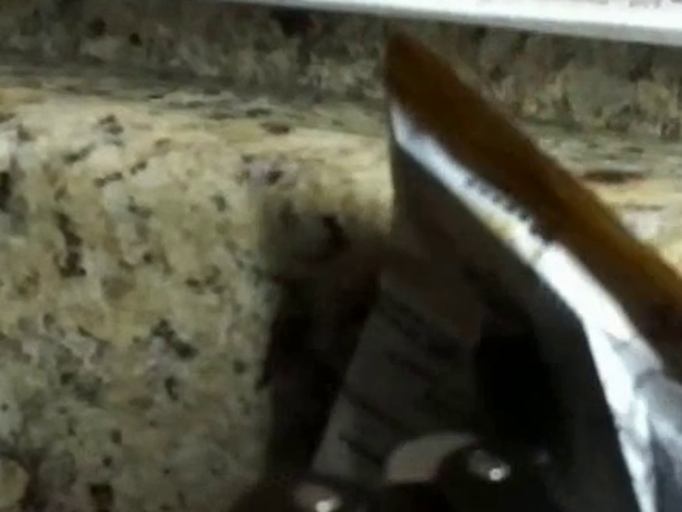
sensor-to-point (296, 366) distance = 20.1 centimetres
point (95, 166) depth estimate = 20.4 centimetres
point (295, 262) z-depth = 19.6 centimetres
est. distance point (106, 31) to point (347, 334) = 16.0 centimetres
